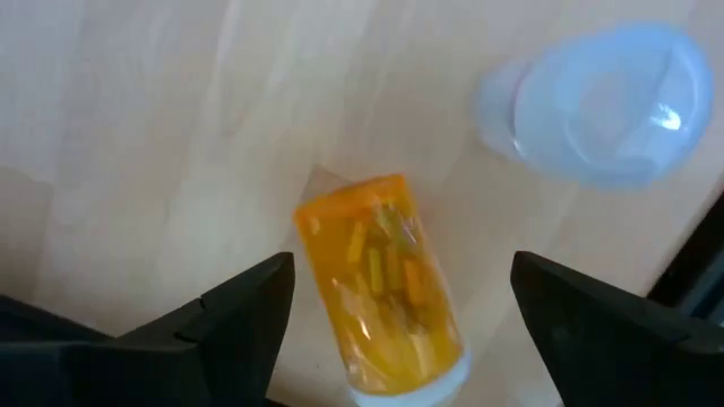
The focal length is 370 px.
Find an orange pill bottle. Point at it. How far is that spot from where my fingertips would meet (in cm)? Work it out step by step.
Where the fingertips would meet: at (399, 271), depth ≈ 11.0 cm
Orange pill bottle: at (384, 287), depth ≈ 10.9 cm
Ahead = object depth − fingertip depth = 10.9 − 11.0 = -0.1 cm
Right of the fingertips ≈ -0.5 cm
Down from the fingertips ≈ 0.5 cm
Straight-line distance = √(ahead² + right² + down²) = √((-0.1)² + (-0.5)² + 0.5²) = 0.7 cm
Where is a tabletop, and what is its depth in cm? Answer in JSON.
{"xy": [171, 136], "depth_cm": 13.6}
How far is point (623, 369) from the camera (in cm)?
6.2
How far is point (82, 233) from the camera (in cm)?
14.8
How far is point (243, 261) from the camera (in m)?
0.15
